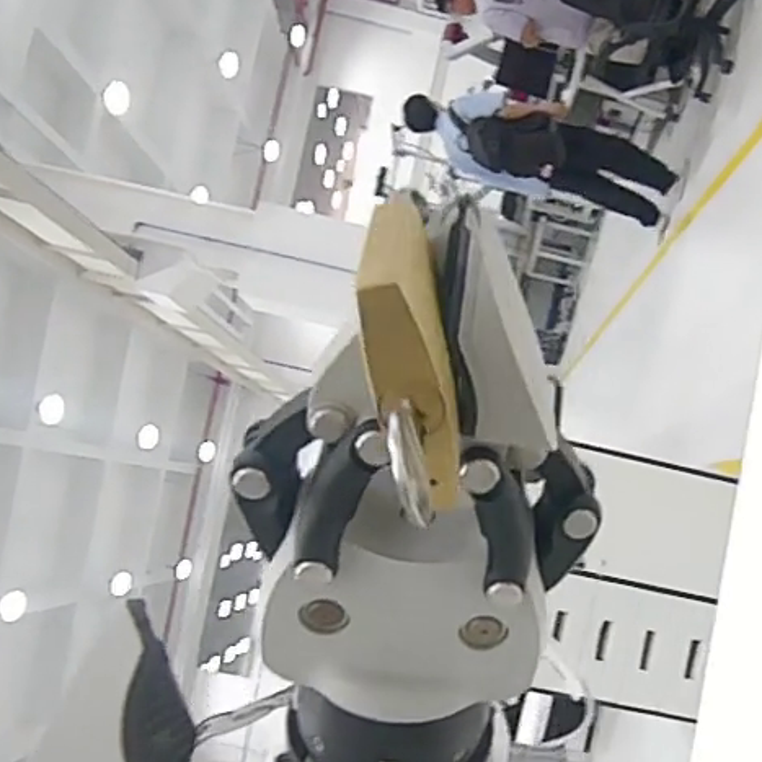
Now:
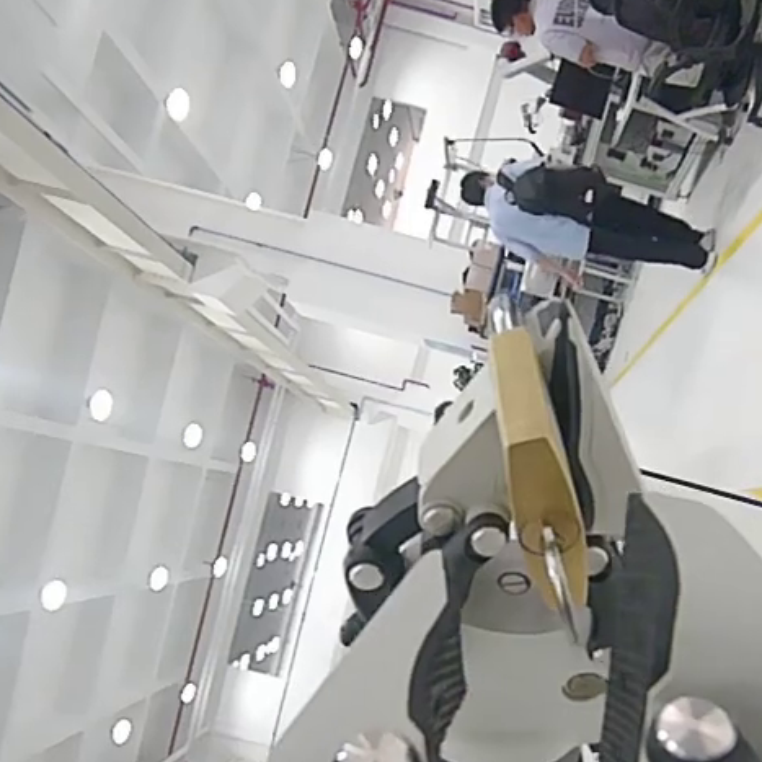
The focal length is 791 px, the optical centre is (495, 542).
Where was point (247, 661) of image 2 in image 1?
[216, 664]
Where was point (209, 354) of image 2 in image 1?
[162, 353]
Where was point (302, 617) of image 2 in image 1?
hidden
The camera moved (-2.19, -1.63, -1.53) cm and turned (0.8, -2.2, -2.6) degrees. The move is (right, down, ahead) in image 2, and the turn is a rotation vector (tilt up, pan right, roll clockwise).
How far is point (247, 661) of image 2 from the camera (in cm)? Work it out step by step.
Match in image 1: (216, 664)
Lens distortion: small
Without the rotation = (216, 664) rotated by (-0.8, 2.2, 2.6) degrees = (244, 662)
Disparity in x = 244 − 247 = -3 px, too small to triangulate
Depth by eye ≈ 829.4 cm
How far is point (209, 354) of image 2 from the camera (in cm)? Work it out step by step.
Match in image 1: (162, 353)
Lens distortion: small
Without the rotation = (162, 353) rotated by (-0.8, 2.2, 2.6) degrees = (207, 353)
Disparity in x = 207 − 209 = -2 px, too small to triangulate
Depth by eye ≈ 726.7 cm
